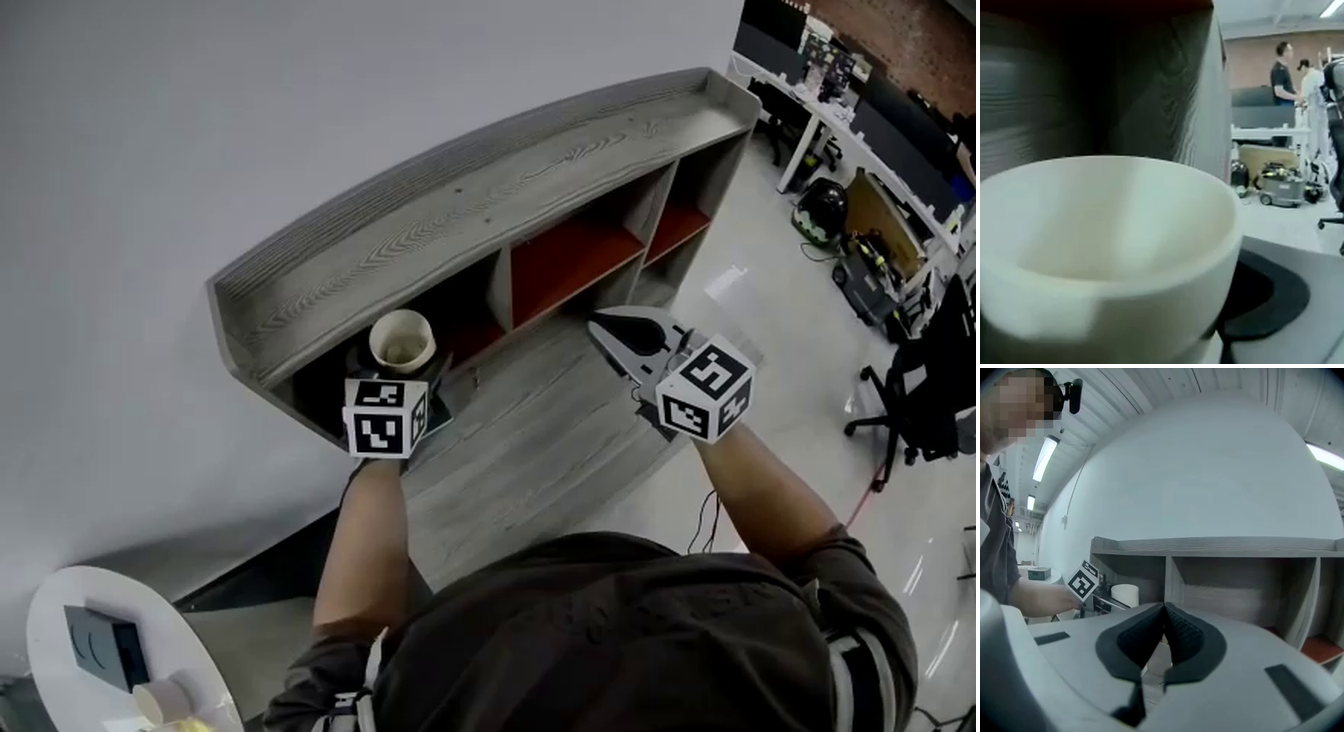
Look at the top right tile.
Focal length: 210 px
Could you check which is nearer to the camera, the surface at (1241, 70) or the surface at (1189, 2)?
Answer: the surface at (1189, 2)
What's the additional depth of the surface at (1265, 222) compared with the surface at (1190, 108)? (in m)
Answer: 1.96 meters
Give me the range from the camera to the surface at (1272, 156). (in m)
Answer: 2.54 meters
How far from the camera would you say the surface at (1150, 85) is? (in m)
Answer: 0.19 meters
If I'm looking through this camera, how far away is the surface at (1238, 133)? (in m)
Answer: 2.48 meters
